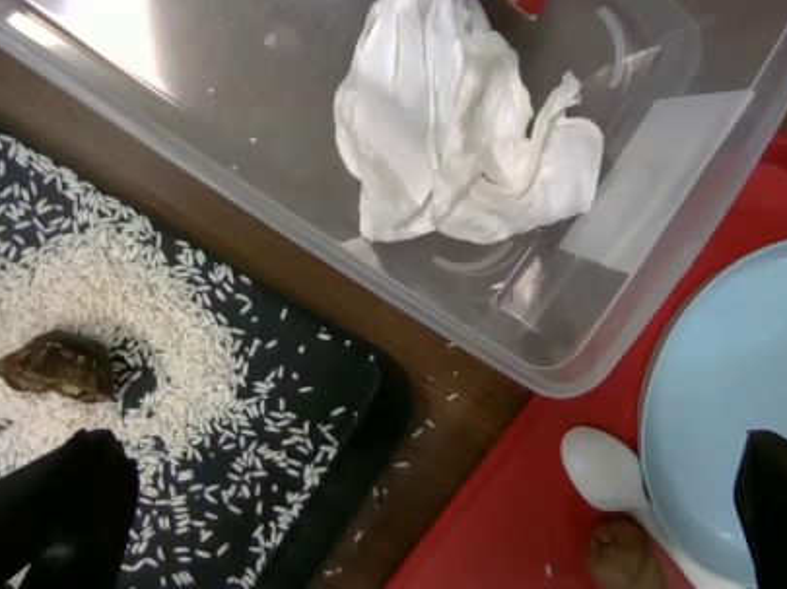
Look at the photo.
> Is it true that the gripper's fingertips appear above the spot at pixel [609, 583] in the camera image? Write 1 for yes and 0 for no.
1
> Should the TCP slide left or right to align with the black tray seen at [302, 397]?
left
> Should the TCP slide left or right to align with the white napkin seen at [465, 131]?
right
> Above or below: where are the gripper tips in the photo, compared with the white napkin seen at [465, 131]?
below
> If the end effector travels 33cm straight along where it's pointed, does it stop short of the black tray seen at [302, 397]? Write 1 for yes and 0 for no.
0
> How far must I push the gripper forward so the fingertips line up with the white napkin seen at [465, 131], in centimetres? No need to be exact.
19cm
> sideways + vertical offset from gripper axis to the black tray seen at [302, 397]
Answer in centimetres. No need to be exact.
left 6cm / down 12cm
